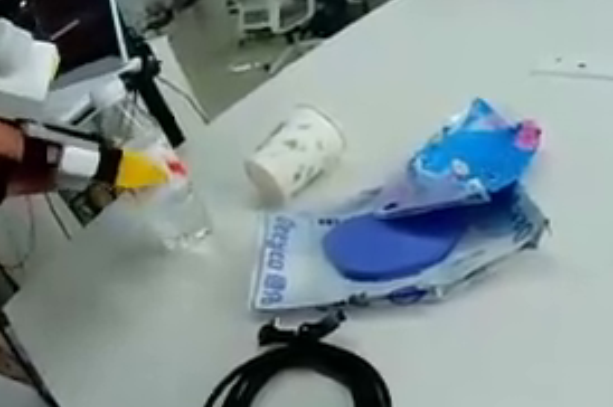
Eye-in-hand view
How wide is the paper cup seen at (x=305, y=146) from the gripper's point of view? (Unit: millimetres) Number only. 56
